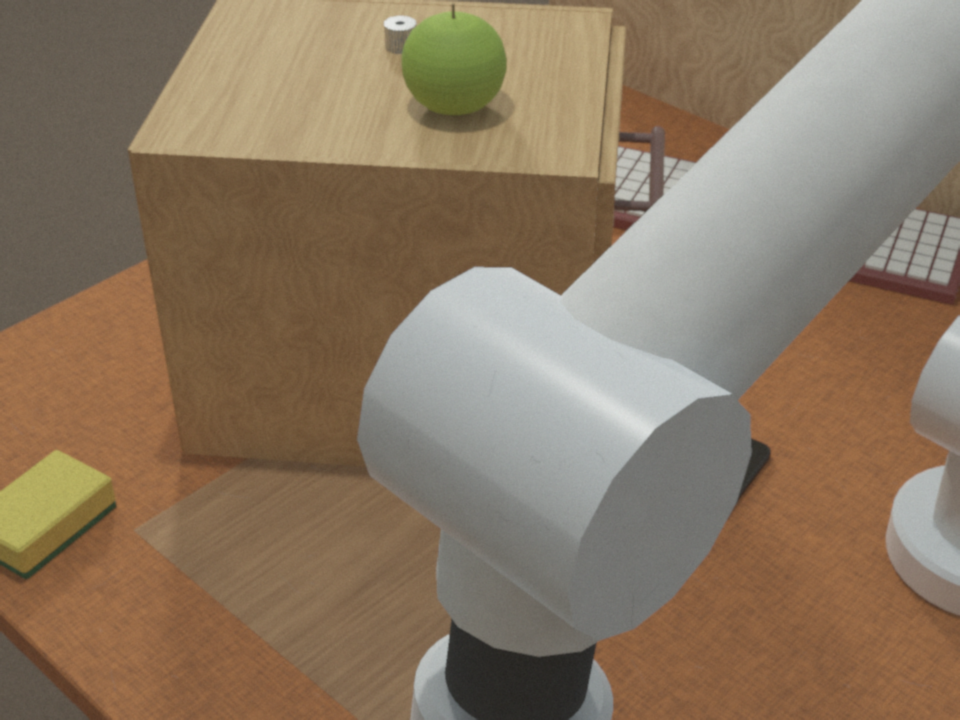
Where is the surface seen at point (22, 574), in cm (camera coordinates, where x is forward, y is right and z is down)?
(101.4, -32.5, 15.2)

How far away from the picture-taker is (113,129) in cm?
293.2

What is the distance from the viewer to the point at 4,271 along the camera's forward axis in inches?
99.71

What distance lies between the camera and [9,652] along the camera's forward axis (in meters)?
1.85

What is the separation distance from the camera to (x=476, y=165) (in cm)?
93.8

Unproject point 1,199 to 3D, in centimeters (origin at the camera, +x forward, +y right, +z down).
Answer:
(272.1, -91.2, -30.6)

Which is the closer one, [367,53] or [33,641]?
[33,641]

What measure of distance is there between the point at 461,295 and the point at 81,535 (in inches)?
24.23

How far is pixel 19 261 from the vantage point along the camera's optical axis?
8.389 feet

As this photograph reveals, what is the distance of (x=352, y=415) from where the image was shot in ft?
3.53

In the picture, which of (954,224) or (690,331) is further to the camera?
(954,224)

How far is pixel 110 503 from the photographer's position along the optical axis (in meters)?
1.06

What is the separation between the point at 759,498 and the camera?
107.9cm

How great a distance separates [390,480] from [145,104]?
2.63 m

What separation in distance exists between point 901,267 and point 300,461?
57.3cm

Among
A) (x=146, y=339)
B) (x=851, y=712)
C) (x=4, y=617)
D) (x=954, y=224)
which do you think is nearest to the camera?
(x=851, y=712)

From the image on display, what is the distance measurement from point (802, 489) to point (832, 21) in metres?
0.52
